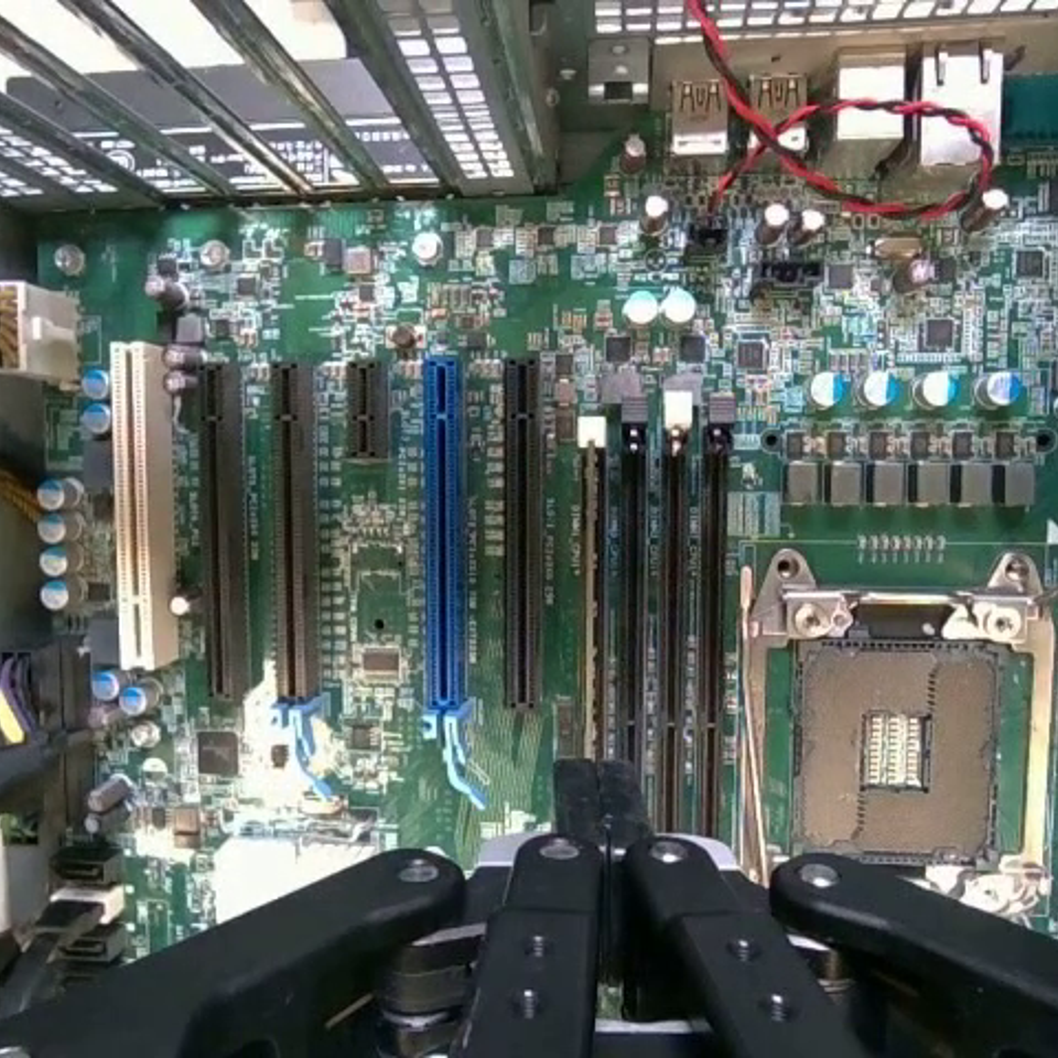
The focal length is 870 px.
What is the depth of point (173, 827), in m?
0.244
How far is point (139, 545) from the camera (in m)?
0.223
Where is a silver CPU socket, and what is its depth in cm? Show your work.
Position in the image: (900, 737)
Edge pixels: (746, 705), (1052, 711)
Size in pixels = sqrt((1052 - 746)**2 + (711 - 705)**2) = 306 px
True size ~ 7.7 cm
Depth = focal length * true size / size in pixels = 870 * 7.7 / 306 = 21.9 cm
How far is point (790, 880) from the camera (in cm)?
10.2
